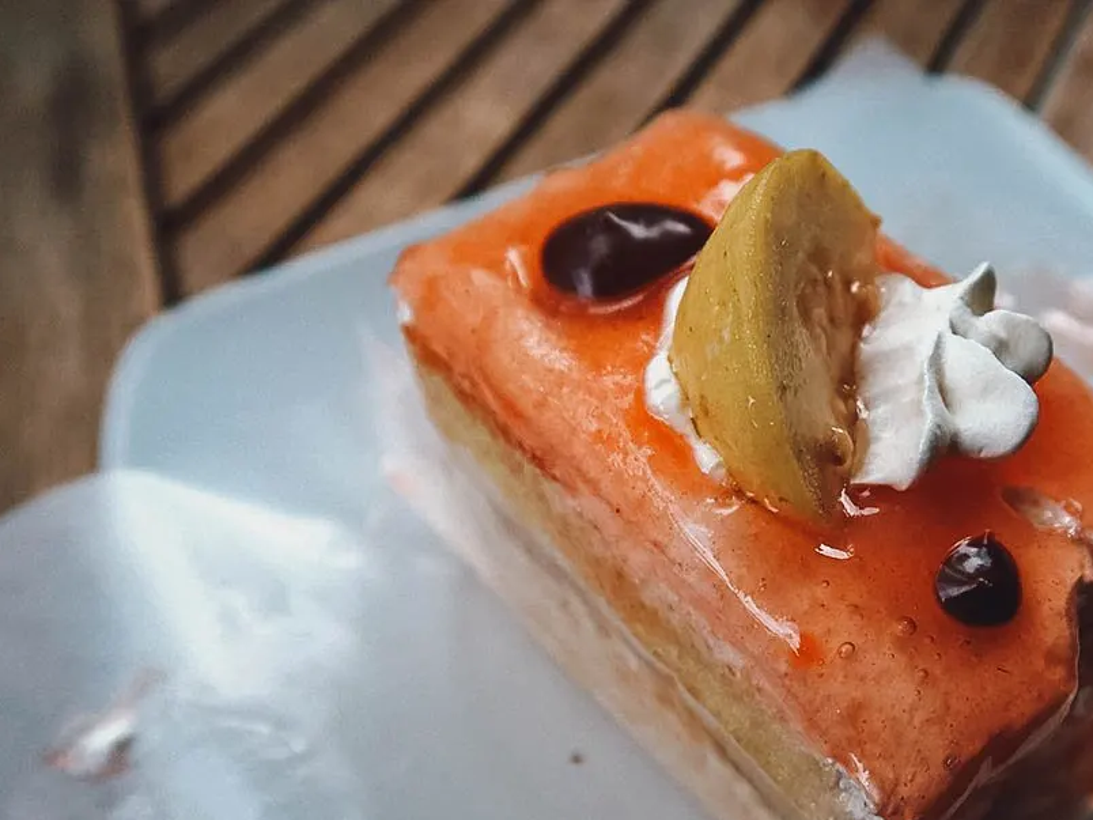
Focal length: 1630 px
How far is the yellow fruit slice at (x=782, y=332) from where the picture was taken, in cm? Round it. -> around 17 cm
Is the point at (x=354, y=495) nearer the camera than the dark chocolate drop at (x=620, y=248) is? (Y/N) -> N
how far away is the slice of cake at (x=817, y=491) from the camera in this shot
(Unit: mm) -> around 172 mm
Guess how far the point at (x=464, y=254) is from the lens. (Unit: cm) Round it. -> around 20 cm
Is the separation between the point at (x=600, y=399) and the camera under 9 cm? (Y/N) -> N
